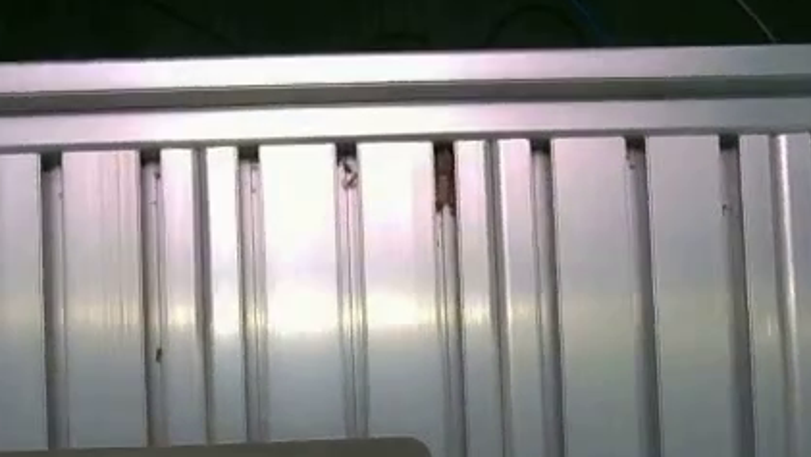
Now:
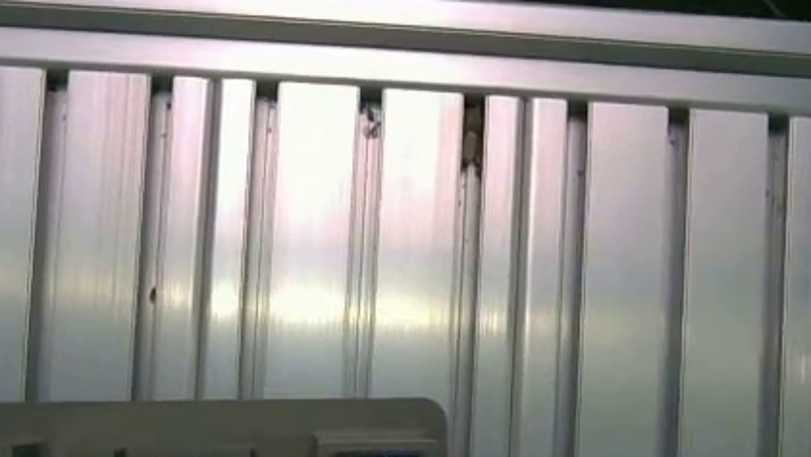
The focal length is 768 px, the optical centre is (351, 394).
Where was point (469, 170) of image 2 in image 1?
[443, 211]
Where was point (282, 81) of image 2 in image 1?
[261, 145]
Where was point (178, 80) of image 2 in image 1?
[164, 152]
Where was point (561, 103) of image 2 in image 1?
[524, 141]
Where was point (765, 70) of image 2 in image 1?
[711, 91]
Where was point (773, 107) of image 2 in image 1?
[722, 128]
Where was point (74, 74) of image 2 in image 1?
[67, 155]
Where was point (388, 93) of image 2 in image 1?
[361, 146]
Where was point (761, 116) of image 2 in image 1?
[712, 137]
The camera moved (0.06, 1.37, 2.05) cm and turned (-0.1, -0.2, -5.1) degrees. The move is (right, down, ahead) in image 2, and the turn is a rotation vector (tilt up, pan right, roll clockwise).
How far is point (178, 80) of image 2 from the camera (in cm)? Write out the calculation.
Same point in image 1: (164, 152)
Lens distortion: small
Corrected for the turn = (164, 152) rotated by (0.1, 0.2, 5.1) degrees = (189, 135)
Parallax in y = 135 − 80 = 55 px
Pixels from centre = 135 − 394 = -259 px
Depth = (focal length × move down − pixels from centre × move ahead) ÷ parallax = (768 × 1.37 − (-259) × 2.05) ÷ 55 = (1052.16 − (-530.95)) ÷ 55 = 1583.11 ÷ 55 = 28.8 cm
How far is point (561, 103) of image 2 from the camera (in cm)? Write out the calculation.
Same point in image 1: (524, 141)
Lens distortion: small
Corrected for the turn = (524, 141) rotated by (0.1, 0.2, 5.1) degrees = (549, 156)
Parallax in y = 156 − 103 = 53 px
Pixels from centre = 156 − 394 = -238 px
Depth = (focal length × move down − pixels from centre × move ahead) ÷ parallax = (768 × 1.37 − (-238) × 2.05) ÷ 53 = (1052.16 − (-487.9)) ÷ 53 = 1540.06 ÷ 53 = 29.1 cm
